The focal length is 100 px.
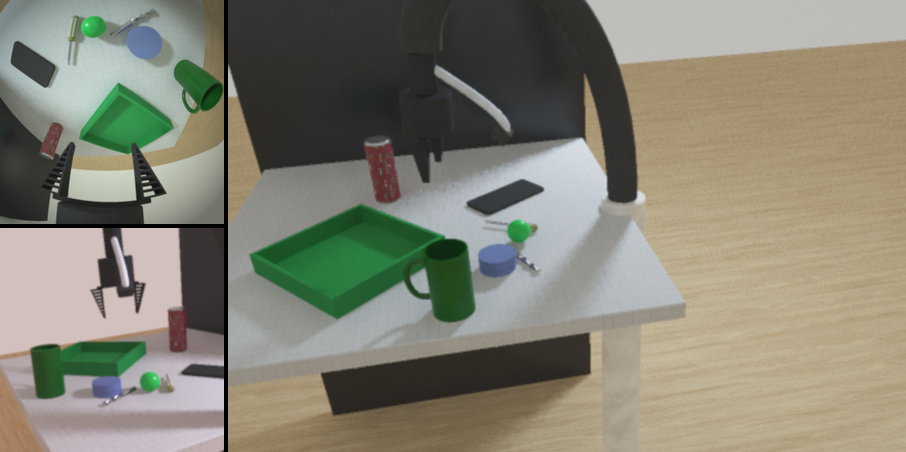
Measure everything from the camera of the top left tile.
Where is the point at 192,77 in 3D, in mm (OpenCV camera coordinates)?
(147, -64, 134)

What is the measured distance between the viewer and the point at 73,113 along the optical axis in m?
0.301

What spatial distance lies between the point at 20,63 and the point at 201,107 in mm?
437

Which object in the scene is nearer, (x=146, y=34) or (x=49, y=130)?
(x=146, y=34)

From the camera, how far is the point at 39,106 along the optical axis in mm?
283

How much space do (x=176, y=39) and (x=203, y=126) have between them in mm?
2606

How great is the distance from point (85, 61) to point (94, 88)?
0.070 meters

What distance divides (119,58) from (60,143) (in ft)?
1.584

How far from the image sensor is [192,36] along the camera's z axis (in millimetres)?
123

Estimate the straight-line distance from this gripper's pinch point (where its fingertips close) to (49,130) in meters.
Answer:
0.280

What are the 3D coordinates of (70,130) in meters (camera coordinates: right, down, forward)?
(-0.163, 0.072, 0.368)

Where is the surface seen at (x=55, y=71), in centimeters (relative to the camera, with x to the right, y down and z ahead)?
(-13.6, -9.9, 20.2)

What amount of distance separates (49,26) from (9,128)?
465 mm

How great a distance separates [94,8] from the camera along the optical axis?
111 millimetres

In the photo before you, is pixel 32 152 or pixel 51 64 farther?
pixel 32 152

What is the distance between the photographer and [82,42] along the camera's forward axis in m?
0.160

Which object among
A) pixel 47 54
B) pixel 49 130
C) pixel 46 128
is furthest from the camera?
pixel 46 128

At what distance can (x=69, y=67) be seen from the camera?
0.198 meters

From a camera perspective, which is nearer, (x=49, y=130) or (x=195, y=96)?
(x=195, y=96)

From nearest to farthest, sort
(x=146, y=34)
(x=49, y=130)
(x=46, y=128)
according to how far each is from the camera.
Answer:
(x=146, y=34)
(x=49, y=130)
(x=46, y=128)

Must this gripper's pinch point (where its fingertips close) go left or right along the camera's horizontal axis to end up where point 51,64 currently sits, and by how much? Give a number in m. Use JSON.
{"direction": "left", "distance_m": 0.127}

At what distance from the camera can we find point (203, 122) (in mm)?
1548

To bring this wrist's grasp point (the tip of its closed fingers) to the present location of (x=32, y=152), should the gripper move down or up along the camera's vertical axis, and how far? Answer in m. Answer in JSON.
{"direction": "down", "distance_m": 0.182}

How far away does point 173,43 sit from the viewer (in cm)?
14.7

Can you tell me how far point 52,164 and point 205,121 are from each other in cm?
265.6

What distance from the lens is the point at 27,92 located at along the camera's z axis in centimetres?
24.2

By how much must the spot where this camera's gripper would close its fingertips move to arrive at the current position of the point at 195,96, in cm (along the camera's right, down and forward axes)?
(15.9, -7.0, 0.7)
